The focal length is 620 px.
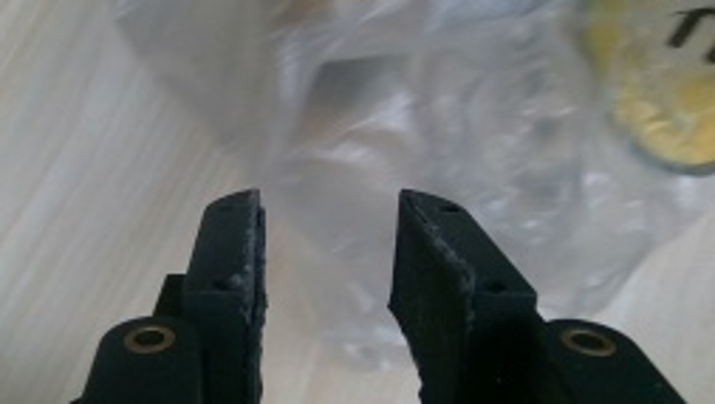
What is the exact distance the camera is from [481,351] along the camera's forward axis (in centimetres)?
8.0

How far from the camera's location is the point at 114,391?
60 millimetres

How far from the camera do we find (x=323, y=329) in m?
0.265

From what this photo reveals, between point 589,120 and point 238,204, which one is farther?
point 589,120

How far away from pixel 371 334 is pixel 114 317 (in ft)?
0.363

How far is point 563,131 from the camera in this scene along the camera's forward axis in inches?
11.11

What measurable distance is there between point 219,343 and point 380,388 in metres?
0.201

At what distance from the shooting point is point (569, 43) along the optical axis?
0.285 meters

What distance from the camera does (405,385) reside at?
267 mm

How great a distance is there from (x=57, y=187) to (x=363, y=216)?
0.441 feet

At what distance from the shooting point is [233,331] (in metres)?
0.076

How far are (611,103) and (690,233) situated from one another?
0.240 ft

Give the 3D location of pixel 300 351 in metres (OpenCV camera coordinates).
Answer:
(-0.025, 0.064, 0.262)

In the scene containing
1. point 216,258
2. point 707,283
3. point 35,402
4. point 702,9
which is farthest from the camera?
point 707,283

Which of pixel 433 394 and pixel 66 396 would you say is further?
pixel 66 396

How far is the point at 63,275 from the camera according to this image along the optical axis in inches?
9.82

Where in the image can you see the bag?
[414, 49]

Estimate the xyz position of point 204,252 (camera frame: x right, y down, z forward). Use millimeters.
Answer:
(-22, 7, 85)
